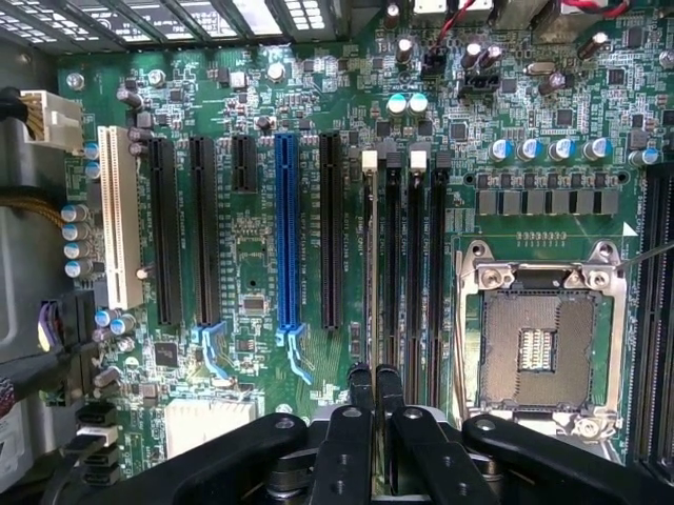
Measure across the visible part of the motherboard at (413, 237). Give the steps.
Actual span ≈ 27.2 cm
Endpoints: (67, 248), (645, 231)
Span in the image = √((645 − 67)² + (248 − 231)²) = 578 px
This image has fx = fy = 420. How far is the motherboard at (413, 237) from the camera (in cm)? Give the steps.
Distance from the camera = focal length × actual span ÷ span in the image = 420 × 27.2 ÷ 578 = 19.8 cm
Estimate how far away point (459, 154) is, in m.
0.189
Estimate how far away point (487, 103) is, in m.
0.185
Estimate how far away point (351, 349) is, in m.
0.203
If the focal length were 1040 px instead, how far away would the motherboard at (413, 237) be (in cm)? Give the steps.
Distance from the camera = focal length × actual span ÷ span in the image = 1040 × 27.2 ÷ 578 = 48.9 cm
